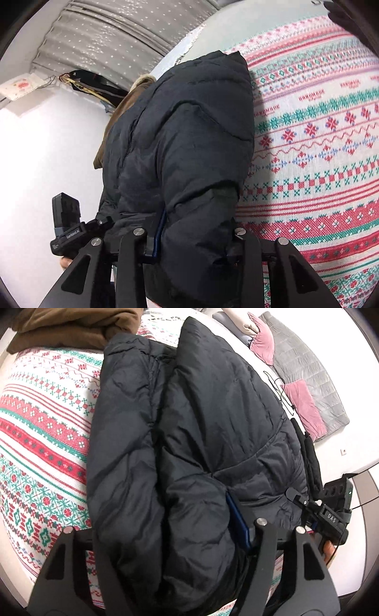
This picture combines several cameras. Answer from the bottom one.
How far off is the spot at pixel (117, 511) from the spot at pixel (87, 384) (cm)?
15.5 cm.
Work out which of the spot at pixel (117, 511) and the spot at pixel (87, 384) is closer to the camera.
The spot at pixel (117, 511).
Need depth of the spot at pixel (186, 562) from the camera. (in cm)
6.1 cm.
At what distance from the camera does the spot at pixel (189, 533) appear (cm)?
7.1 cm.
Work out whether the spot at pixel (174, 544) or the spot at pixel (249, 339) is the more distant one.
The spot at pixel (249, 339).
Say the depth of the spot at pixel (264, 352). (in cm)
111.4 cm.
